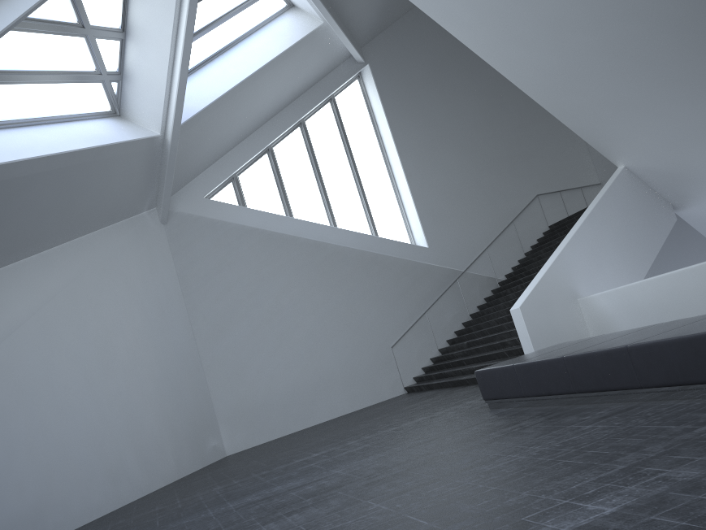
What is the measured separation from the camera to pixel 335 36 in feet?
65.0

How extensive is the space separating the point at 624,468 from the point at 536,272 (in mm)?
14771

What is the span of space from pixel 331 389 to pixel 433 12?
9.23 metres

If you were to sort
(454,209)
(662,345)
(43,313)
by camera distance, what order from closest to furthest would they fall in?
1. (662,345)
2. (43,313)
3. (454,209)

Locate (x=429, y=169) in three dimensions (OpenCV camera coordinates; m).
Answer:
(2.30, -2.88, 21.83)

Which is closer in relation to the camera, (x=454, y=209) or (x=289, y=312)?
(x=289, y=312)

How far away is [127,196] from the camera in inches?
591

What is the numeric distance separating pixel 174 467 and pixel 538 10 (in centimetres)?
1079

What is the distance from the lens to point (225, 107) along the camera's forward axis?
1702 cm

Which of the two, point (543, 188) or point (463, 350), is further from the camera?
point (543, 188)

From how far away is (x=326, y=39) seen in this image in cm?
1943

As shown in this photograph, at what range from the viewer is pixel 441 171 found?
22.1 metres

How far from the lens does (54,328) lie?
11926 millimetres

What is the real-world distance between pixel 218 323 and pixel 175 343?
1.55 m

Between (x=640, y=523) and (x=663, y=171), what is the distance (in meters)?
14.3

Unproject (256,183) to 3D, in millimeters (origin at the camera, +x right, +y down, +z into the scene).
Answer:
(-2595, -2190, 19265)

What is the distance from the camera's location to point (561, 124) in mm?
25693

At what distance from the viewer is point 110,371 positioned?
1307cm

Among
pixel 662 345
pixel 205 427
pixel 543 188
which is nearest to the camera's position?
pixel 662 345

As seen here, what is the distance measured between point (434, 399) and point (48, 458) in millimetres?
7316

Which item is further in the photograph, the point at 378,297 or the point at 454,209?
the point at 454,209

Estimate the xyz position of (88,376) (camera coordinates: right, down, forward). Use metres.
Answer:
(-4.59, 1.94, 12.40)

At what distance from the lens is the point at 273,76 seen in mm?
18140
